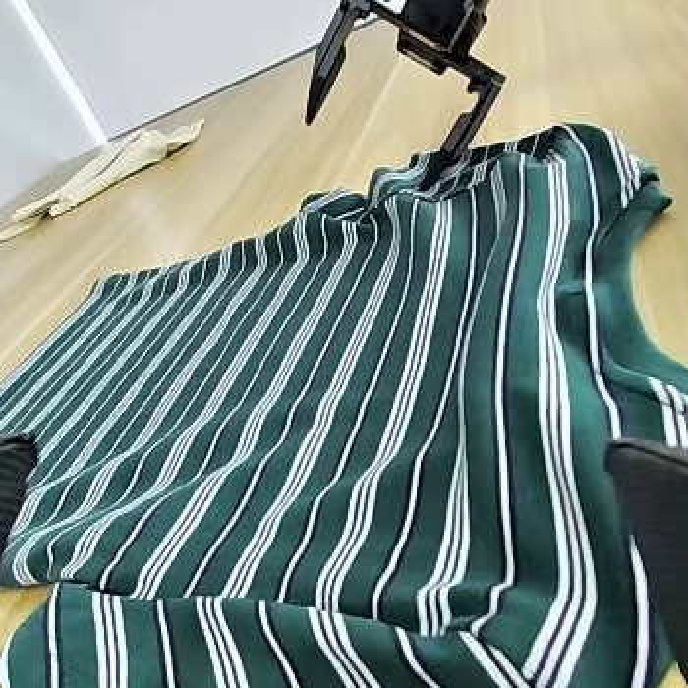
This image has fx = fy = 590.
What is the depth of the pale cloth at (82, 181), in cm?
80.9
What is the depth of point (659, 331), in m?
0.224
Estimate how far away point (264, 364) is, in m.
0.316
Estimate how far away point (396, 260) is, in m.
0.340
